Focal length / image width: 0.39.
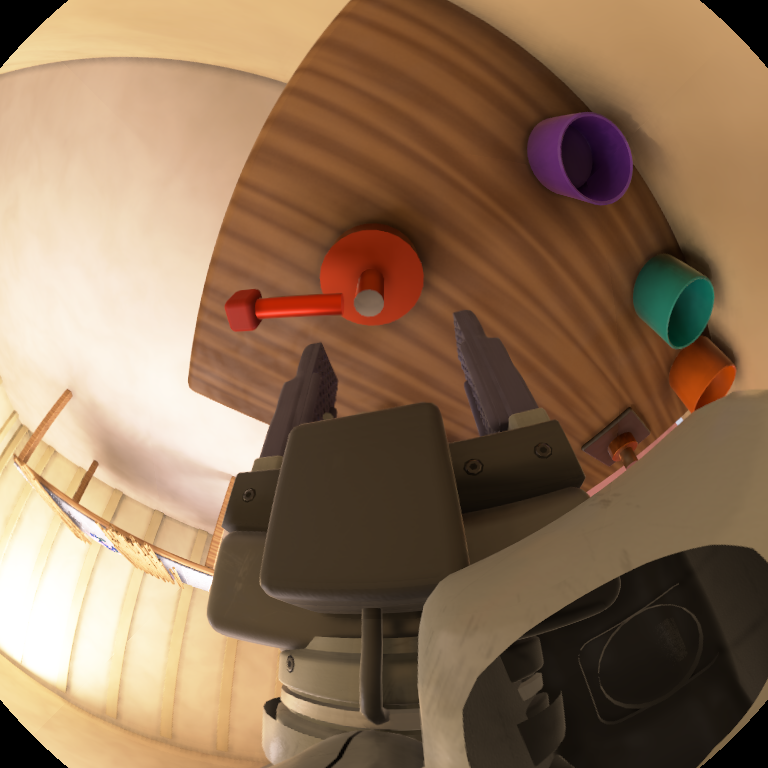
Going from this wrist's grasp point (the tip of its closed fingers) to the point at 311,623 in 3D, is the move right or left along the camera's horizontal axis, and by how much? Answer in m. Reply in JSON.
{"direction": "left", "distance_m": 0.019}

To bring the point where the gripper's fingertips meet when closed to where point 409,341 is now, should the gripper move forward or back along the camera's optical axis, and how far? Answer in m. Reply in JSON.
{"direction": "forward", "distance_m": 0.083}

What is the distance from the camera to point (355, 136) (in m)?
0.140

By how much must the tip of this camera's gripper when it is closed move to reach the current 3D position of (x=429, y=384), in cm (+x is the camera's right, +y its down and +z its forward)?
(3.7, 1.9, 11.2)

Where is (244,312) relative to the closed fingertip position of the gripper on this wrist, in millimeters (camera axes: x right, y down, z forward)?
(-79, -19, -12)

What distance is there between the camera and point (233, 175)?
2.364ft

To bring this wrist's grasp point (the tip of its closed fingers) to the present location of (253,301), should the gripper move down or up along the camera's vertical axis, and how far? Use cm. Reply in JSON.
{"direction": "up", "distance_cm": 2.6}

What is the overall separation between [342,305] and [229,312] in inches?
2.47

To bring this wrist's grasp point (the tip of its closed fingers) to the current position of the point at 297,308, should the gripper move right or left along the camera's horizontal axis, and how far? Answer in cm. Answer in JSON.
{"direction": "left", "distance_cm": 4.9}

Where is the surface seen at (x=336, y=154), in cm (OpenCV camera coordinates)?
(-3.0, -14.4, 14.8)

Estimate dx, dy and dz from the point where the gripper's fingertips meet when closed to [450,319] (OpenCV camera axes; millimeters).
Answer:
(48, -31, 69)

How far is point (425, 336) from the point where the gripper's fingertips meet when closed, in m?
0.087

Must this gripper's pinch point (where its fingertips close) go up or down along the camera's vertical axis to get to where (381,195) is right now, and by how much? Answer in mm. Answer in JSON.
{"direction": "up", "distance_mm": 102}

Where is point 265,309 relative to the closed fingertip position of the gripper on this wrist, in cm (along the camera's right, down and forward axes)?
(-6.8, -2.1, -0.8)

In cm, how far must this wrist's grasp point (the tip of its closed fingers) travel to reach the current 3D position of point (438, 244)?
8.9

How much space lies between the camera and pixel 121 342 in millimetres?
1116

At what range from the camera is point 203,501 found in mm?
2178

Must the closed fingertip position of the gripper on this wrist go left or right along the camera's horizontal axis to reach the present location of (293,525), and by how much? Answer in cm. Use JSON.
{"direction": "left", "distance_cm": 1.8}
